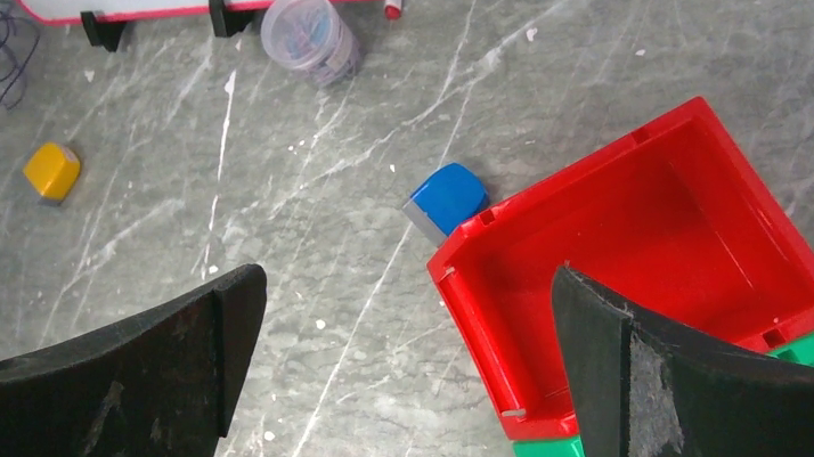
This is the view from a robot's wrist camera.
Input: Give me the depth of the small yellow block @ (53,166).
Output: 46.3 centimetres
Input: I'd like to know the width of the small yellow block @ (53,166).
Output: 4.7 centimetres
